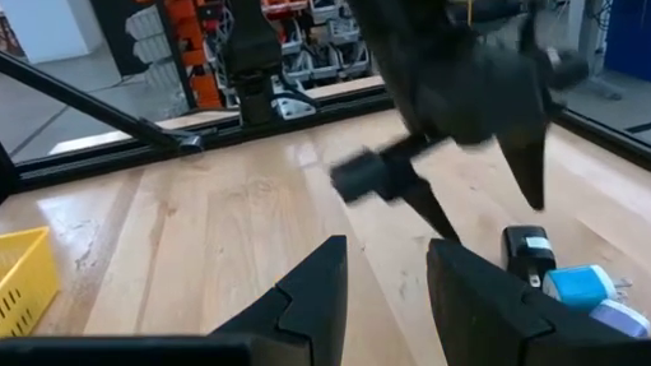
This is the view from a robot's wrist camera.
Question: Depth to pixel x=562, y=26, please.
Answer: 128.9 in

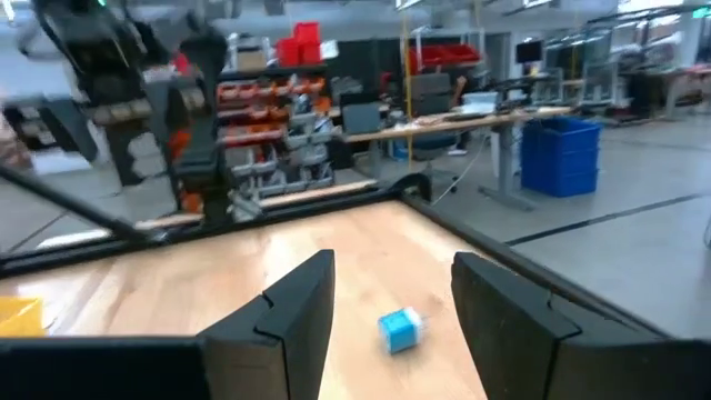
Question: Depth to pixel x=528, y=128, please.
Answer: 123.5 in

